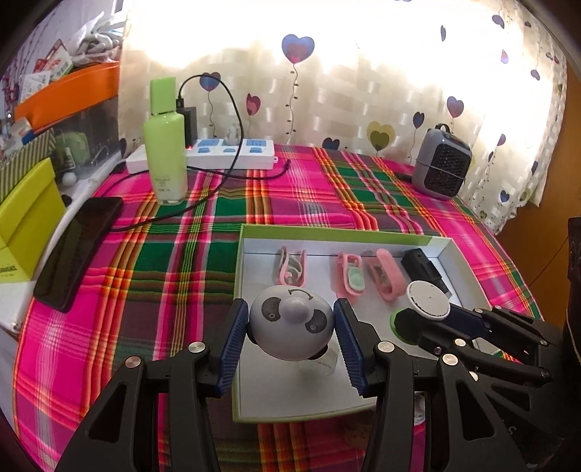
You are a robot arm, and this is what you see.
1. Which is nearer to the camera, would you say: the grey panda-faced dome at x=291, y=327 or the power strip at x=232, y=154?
The grey panda-faced dome.
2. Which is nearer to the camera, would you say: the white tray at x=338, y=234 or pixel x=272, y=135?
The white tray at x=338, y=234.
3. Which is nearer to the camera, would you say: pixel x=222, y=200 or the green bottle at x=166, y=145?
The green bottle at x=166, y=145.
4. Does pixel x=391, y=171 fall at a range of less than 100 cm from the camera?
Yes.
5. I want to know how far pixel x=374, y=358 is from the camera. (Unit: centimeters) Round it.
7 cm.
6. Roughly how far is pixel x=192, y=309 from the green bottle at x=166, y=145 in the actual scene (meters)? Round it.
0.17 m.
